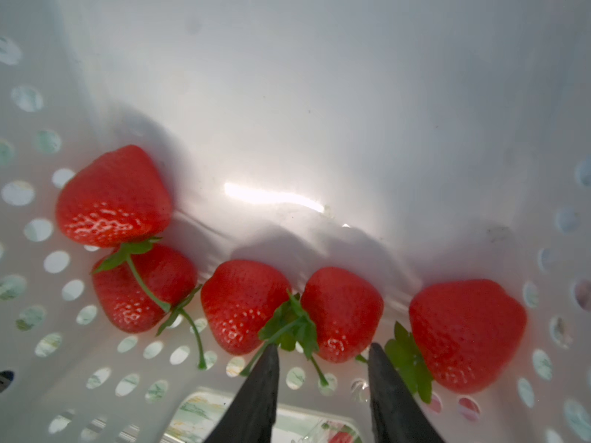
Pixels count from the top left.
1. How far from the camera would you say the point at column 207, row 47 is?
Estimated at 97mm.
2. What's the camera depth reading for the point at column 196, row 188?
The camera is 127mm from the point at column 196, row 188.
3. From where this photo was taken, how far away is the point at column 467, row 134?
Somewhere near 90mm.
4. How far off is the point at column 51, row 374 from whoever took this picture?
118mm from the camera.
